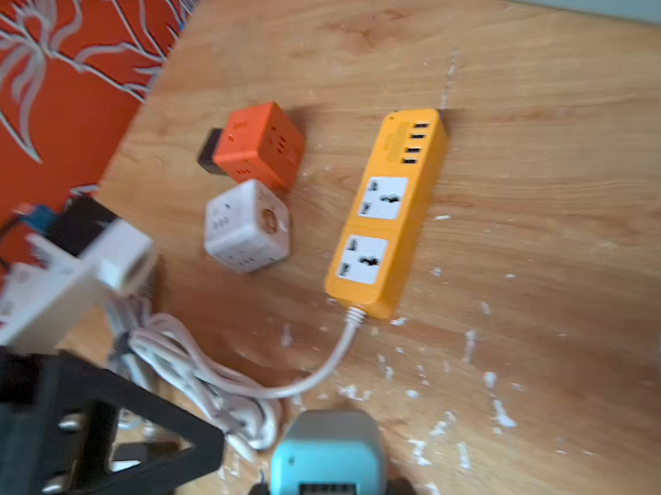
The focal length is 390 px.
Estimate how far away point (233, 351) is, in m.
0.362
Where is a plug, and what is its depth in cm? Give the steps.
Position in the image: (371, 264)
Opposite edges: (357, 306), (424, 109)
Size in the image = √((424 − 357)² + (306 − 109)²) = 208 px
Real size ≈ 16.1 cm
Depth = focal length × real size / size in the image = 390 × 16.1 / 208 = 30.2 cm
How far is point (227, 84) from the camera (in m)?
0.555
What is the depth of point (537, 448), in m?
0.222
